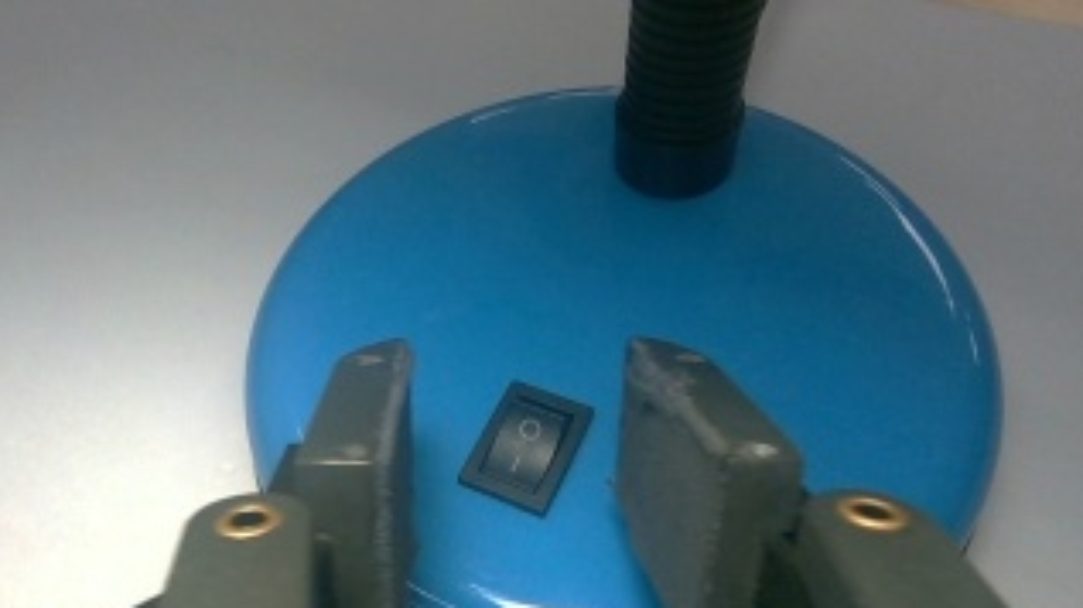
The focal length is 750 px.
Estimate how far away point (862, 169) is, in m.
0.15
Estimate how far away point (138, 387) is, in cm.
16.6
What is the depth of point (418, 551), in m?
0.11
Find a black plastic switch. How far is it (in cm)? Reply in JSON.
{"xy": [517, 466], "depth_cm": 11.8}
